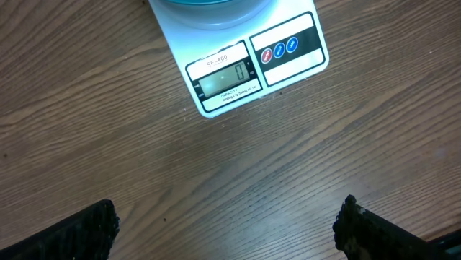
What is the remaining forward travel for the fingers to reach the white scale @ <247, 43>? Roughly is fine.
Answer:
19 cm
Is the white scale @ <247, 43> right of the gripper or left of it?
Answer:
right
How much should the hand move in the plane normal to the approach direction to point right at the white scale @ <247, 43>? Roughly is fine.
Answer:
2 cm to the right, then 5 cm up
